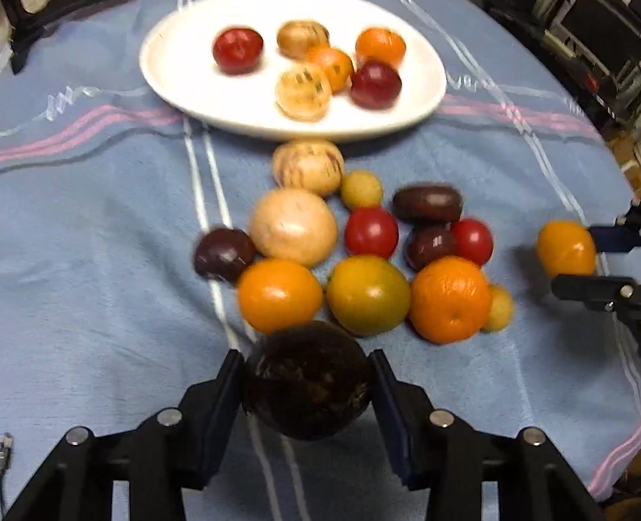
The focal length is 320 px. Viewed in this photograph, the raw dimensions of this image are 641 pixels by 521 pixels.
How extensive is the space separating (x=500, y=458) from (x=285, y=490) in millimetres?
103

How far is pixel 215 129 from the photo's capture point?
20.6 cm

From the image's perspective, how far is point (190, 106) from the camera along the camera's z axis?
6.61 inches

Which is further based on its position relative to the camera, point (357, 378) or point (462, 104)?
point (462, 104)

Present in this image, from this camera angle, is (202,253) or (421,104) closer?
(202,253)

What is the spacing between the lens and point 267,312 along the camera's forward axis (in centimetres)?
13.6

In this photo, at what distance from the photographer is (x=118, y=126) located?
7.34 inches

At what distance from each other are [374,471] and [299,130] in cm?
18.5

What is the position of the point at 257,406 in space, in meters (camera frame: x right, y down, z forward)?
(-0.021, 0.049, 0.099)

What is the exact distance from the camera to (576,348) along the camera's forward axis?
179mm

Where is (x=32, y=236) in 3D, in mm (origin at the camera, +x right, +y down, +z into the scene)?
(-187, -18, 148)

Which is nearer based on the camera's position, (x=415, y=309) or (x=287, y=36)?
(x=415, y=309)

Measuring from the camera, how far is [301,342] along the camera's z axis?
0.101 metres

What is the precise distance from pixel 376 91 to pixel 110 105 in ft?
0.666

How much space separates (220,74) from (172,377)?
0.225 metres

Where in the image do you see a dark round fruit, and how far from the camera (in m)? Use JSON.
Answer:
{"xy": [307, 385], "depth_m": 0.096}

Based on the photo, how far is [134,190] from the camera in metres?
0.174

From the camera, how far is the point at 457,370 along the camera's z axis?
0.161 m
